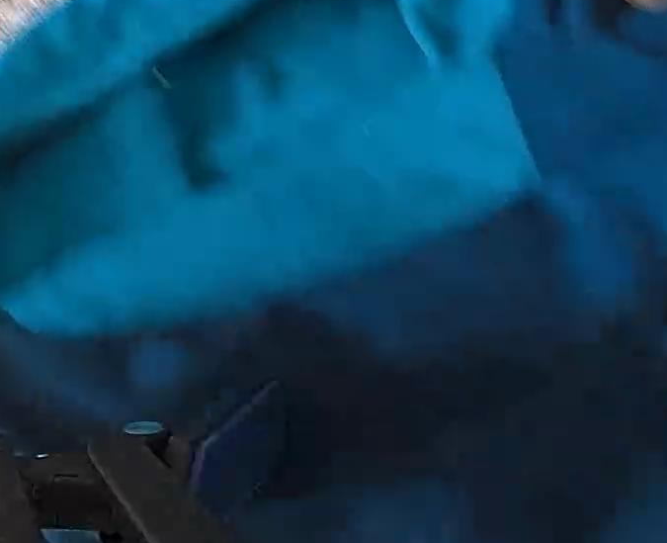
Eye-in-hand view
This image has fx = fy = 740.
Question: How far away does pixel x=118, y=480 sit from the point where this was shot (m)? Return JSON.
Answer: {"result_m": 0.082}

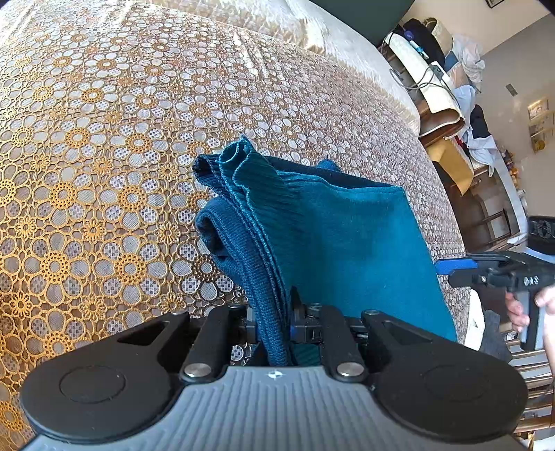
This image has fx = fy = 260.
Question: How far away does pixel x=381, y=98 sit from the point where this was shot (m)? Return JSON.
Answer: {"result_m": 0.497}

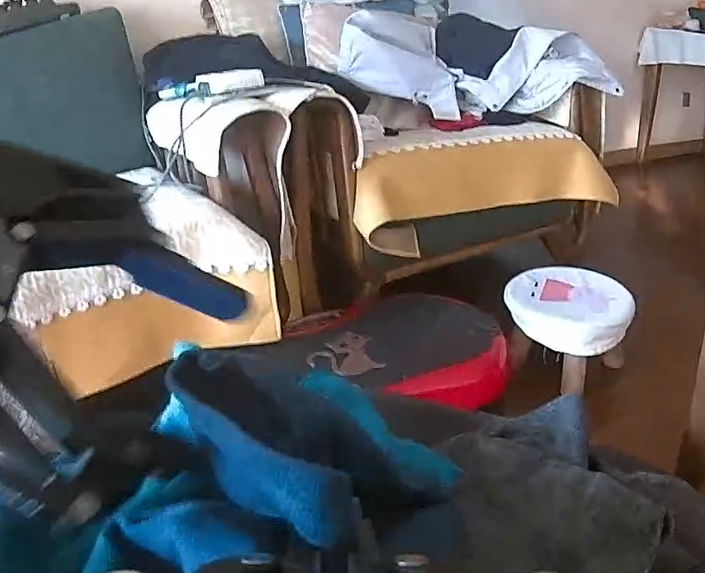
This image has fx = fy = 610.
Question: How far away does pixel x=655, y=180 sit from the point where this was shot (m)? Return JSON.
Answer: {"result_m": 2.645}

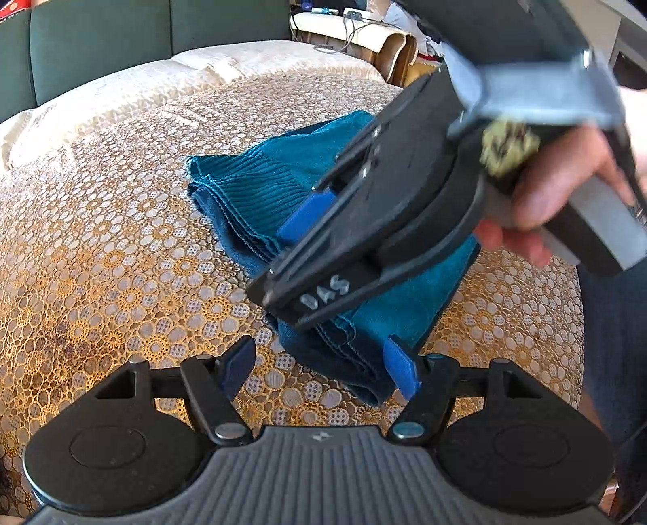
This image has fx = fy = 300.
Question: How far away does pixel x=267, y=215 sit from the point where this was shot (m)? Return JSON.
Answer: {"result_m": 0.199}

